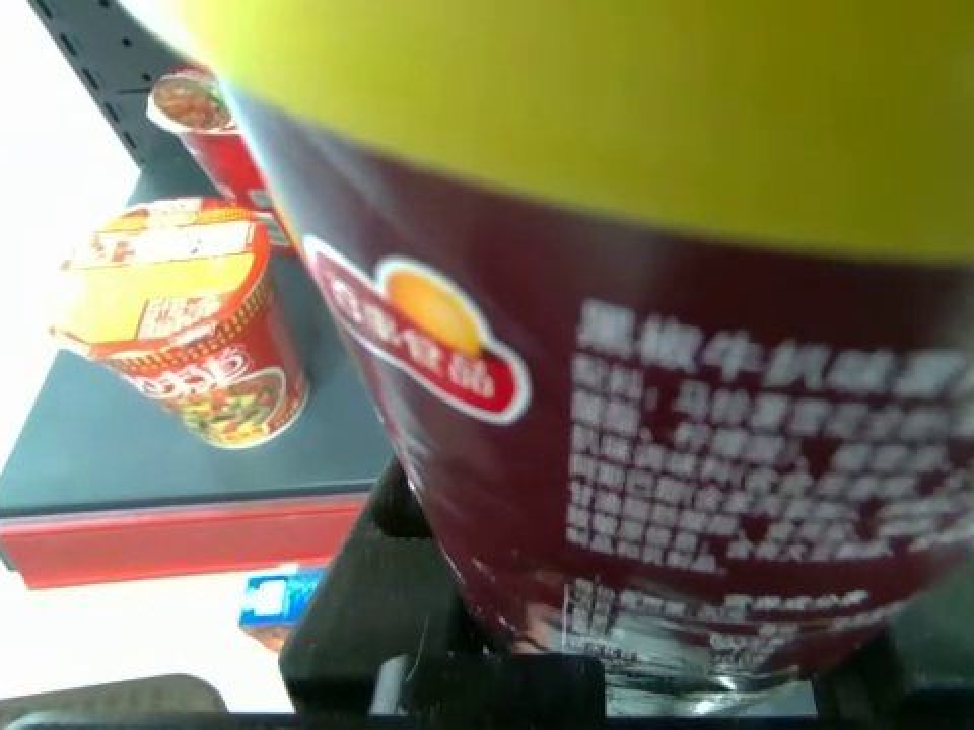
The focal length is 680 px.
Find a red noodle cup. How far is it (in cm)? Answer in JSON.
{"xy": [173, 313], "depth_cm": 26.7}
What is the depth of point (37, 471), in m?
0.34
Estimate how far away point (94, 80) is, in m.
0.44
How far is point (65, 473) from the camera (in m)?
0.33
